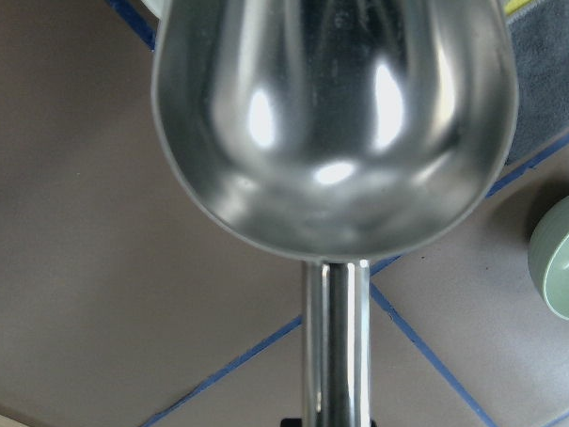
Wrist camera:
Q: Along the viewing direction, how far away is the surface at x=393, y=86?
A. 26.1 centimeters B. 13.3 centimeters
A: B. 13.3 centimeters
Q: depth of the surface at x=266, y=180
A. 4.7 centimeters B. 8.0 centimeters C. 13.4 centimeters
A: C. 13.4 centimeters
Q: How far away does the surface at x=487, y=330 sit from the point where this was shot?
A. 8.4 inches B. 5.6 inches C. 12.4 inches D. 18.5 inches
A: D. 18.5 inches
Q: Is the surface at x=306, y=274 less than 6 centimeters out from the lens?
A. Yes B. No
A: B. No
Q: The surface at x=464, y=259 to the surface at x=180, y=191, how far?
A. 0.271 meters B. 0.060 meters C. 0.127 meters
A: A. 0.271 meters
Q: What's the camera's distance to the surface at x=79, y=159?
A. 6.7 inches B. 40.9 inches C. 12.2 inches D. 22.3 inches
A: C. 12.2 inches
